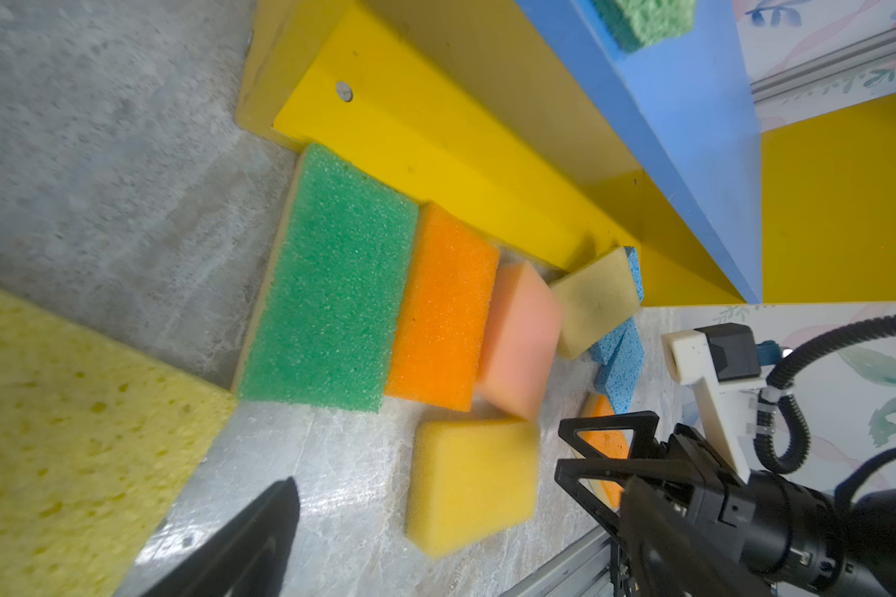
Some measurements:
Query: Which of the yellow sponge located at (x=474, y=477) and the green sponge located at (x=317, y=350) is closer to the fingertips of the robot arm?
Result: green sponge
Query: How much reach is still needed along the approach axis to get level with the orange sponge located at (x=444, y=306)? Measure in cm.
Result: 13.3
